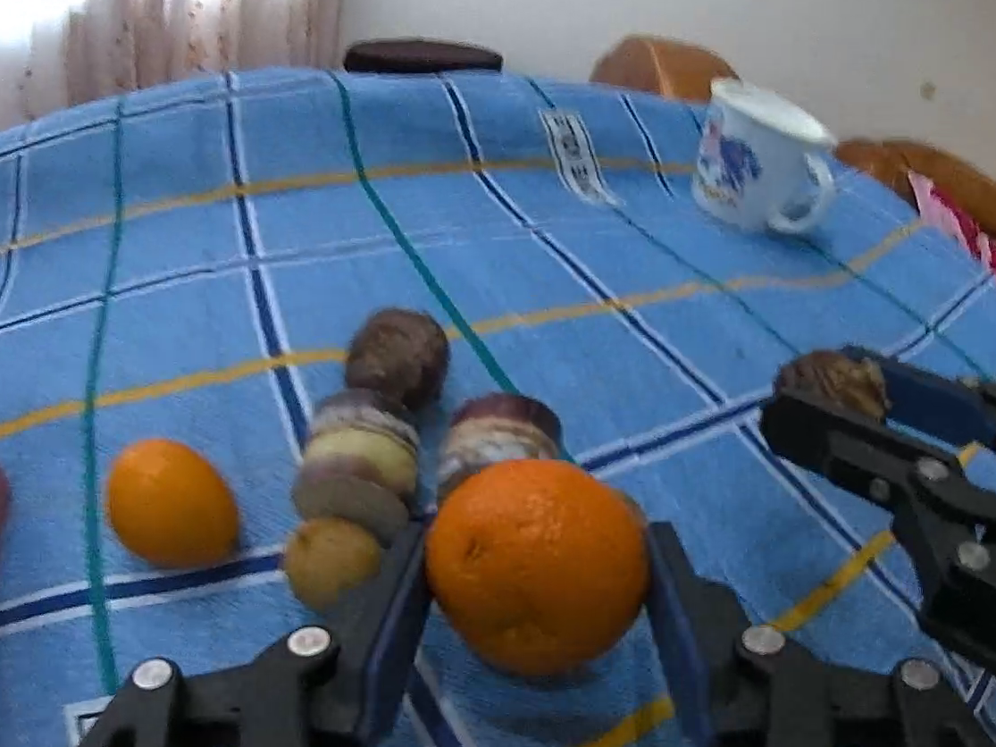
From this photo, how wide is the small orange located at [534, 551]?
4.3 centimeters

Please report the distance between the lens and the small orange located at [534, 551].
9.7 centimeters

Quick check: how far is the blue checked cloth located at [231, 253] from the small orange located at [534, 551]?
22.6 centimeters

